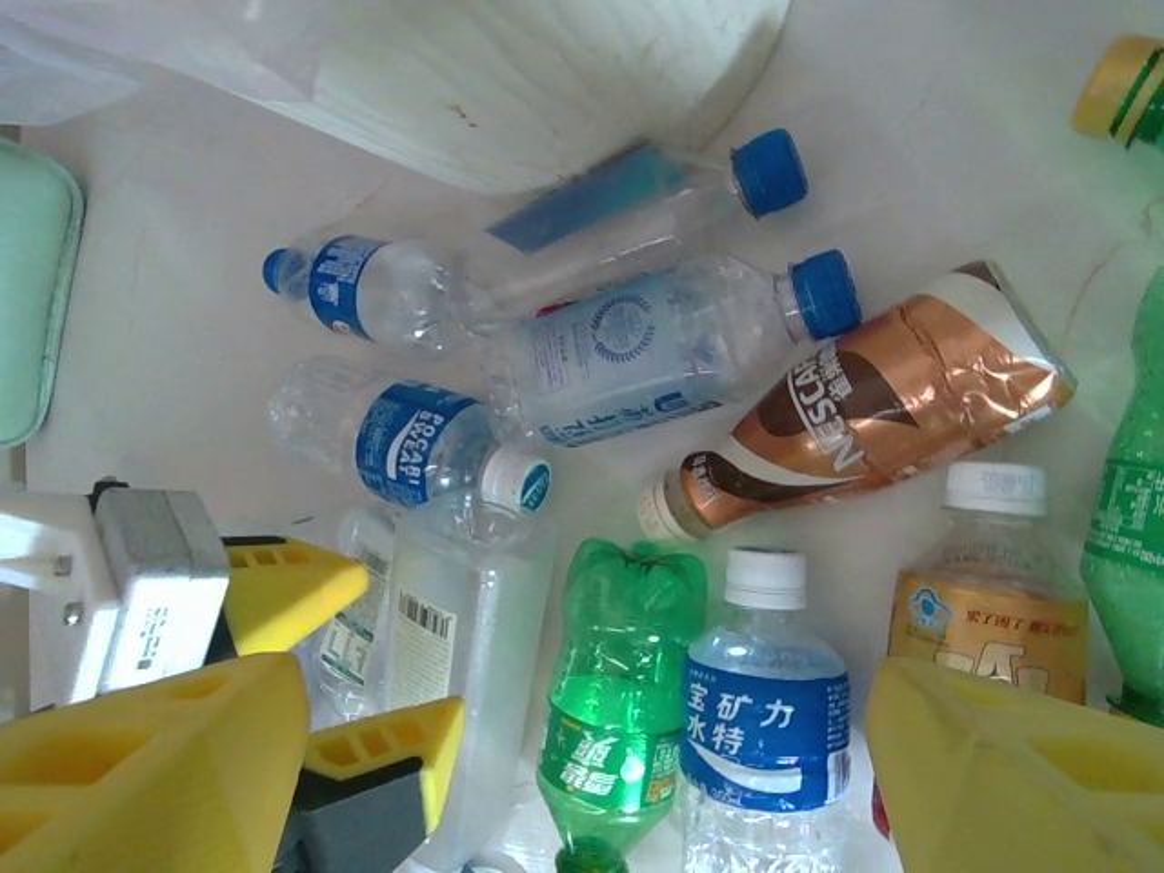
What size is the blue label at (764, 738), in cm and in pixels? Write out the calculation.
Actual size ~ 5.6 cm
Endpoints: (686, 730), (845, 747)
Apparent size = sqrt((845 - 686)**2 + (747 - 730)**2) = 160 px
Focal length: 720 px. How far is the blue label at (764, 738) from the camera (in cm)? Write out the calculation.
Depth = focal length * actual size / apparent size = 720 * 5.6 / 160 = 25.2 cm
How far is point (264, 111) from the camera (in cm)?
50.8
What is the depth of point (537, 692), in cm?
36.7
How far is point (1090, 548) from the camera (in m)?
0.224
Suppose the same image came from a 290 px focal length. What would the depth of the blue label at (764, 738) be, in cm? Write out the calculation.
Depth = focal length * actual size / apparent size = 290 * 5.6 / 160 = 10.2 cm
